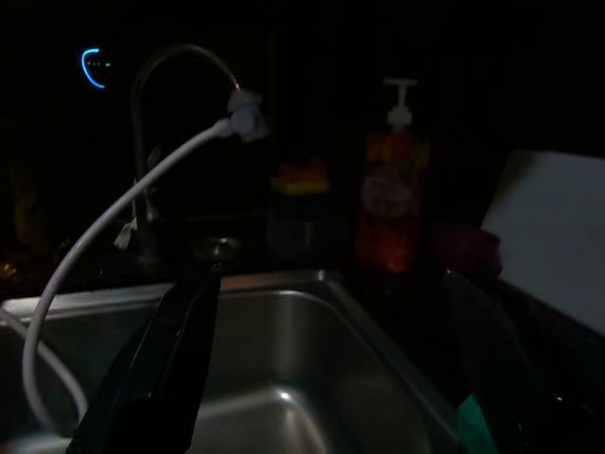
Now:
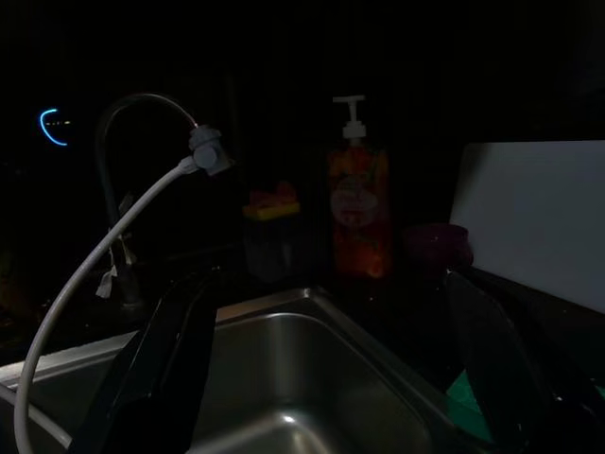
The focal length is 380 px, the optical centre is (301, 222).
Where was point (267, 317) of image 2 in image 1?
[279, 293]
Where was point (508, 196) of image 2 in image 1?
[550, 210]
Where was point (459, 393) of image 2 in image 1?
[470, 413]
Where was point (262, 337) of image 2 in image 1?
[271, 312]
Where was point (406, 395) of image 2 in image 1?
[411, 399]
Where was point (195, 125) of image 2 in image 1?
[236, 87]
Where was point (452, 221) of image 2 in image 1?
[484, 227]
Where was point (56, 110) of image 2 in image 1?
[98, 50]
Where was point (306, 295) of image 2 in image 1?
[321, 278]
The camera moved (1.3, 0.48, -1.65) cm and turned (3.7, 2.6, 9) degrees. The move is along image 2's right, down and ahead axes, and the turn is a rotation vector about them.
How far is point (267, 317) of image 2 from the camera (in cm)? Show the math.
Match in image 1: (279, 293)
Lens distortion: small
Without the rotation = (279, 293) rotated by (-3.7, -2.6, -9) degrees = (275, 323)
Parallax in x = 275 - 267 = 8 px, too small to triangulate
Depth by eye ≈ 55.3 cm
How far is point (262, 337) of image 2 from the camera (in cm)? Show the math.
Match in image 1: (271, 312)
Lens distortion: small
Without the rotation = (271, 312) rotated by (-3.7, -2.6, -9) degrees = (270, 344)
Parallax in x = 270 - 262 = 8 px, too small to triangulate
Depth by eye ≈ 55.2 cm
